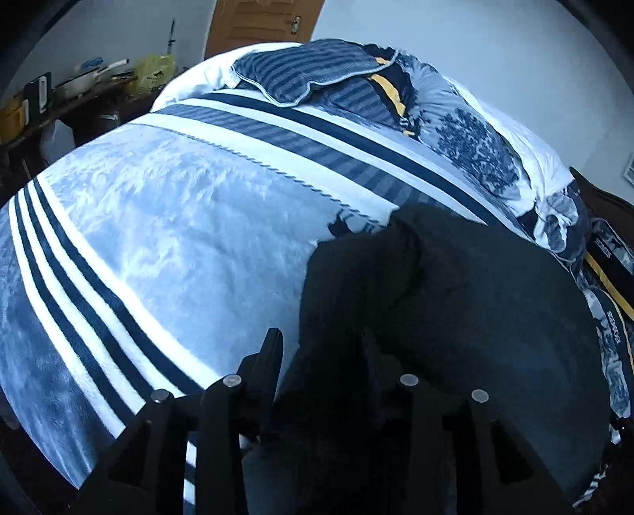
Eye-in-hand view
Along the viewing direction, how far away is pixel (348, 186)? 330 mm, roughly.
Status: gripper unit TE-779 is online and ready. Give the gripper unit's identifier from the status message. TE-779
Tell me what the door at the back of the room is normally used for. It is used to enter or leave a room and to close it off.
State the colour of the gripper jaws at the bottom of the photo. The gripper jaws are black.
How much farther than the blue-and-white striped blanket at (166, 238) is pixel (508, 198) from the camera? Looks like 396 mm.
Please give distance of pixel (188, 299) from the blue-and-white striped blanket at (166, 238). Roughly 71 mm.
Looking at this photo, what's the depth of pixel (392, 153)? Maybe 497 mm.
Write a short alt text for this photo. A gripper's view of a bed with striped bedding, a dark piece of fabric lying on it and a cluttered surface in the background.
